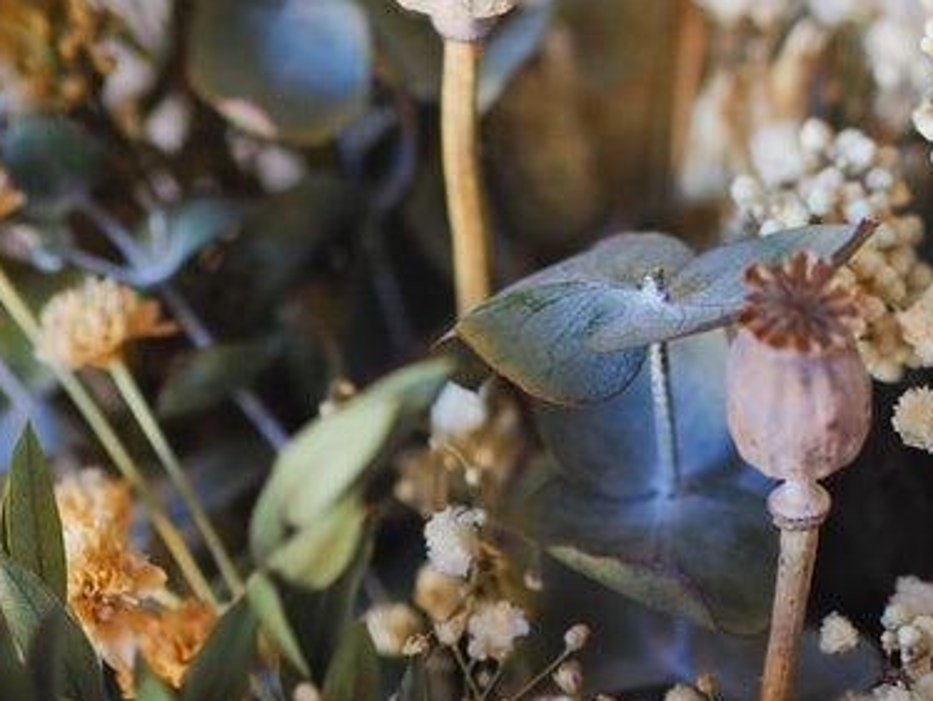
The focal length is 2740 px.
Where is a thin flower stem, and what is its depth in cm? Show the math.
Position in the image: (462, 173)
Edge pixels: (452, 36), (470, 310)
Size in the image = √((470 − 452)² + (310 − 36)²) = 275 px
Actual size ≈ 3.5 cm
Depth = focal length × actual size ÷ size in the image = 2740 × 3.5 ÷ 275 = 34.9 cm
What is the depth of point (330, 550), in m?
0.310
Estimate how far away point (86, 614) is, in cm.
32.5
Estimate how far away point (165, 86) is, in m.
0.423
